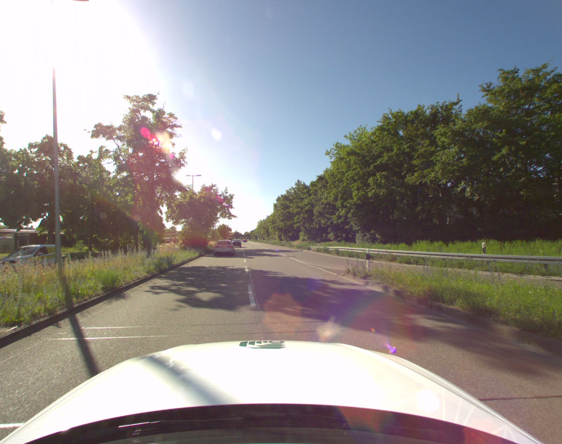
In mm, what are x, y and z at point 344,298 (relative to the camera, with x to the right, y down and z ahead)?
(1522, 1882, 6908)

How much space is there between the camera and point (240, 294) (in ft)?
24.0

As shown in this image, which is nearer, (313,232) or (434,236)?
(434,236)

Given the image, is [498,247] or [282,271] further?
[498,247]

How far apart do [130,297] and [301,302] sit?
175 inches

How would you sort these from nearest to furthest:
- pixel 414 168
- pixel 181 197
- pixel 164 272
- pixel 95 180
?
pixel 164 272 < pixel 414 168 < pixel 181 197 < pixel 95 180

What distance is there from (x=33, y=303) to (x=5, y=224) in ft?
116

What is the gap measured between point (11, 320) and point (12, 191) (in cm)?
3094

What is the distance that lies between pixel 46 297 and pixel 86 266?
12.1 feet

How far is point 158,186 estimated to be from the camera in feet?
54.2

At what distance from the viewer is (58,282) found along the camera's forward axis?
6200 mm

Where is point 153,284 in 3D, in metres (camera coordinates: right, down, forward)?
(-4.28, 2.08, 8.85)

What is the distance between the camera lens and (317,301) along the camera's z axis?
663 cm

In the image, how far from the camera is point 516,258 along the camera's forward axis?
1287 cm

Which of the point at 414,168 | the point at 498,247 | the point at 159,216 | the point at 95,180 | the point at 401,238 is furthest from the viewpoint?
the point at 159,216

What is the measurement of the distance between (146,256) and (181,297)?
10011 mm

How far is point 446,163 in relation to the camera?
20.1 metres

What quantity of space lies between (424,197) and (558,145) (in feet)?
26.6

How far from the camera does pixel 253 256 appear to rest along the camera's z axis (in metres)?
24.1

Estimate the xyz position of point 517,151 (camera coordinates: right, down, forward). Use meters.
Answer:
(13.55, -3.98, 17.49)

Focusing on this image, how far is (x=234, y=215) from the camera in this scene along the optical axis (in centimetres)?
4643

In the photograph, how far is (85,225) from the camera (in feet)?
135

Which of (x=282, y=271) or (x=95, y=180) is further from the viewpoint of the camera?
(x=95, y=180)
